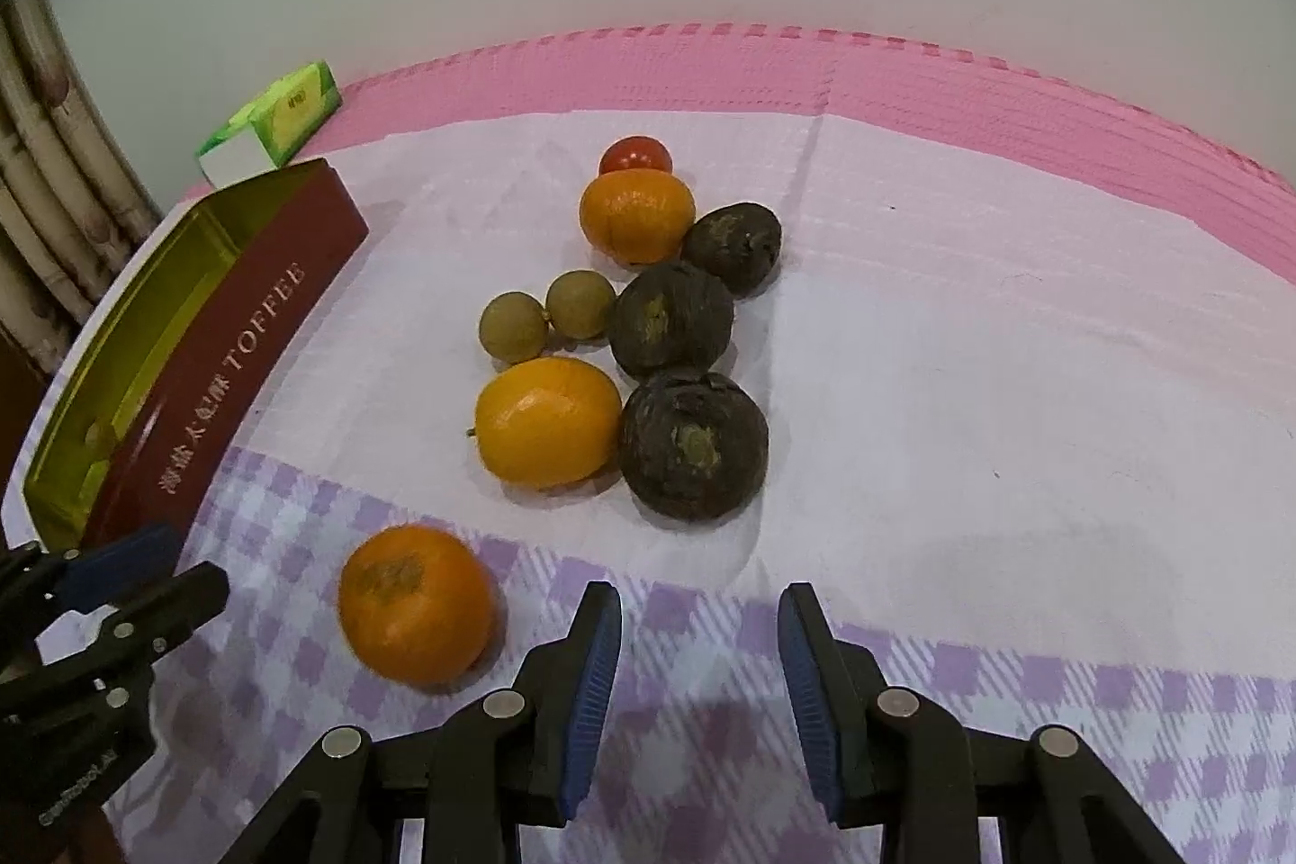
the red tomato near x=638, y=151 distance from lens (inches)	7.9
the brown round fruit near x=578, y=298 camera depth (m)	0.167
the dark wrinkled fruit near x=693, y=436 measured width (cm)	3.7
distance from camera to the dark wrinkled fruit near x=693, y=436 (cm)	13.4
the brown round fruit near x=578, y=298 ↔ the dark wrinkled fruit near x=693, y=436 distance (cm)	6.7
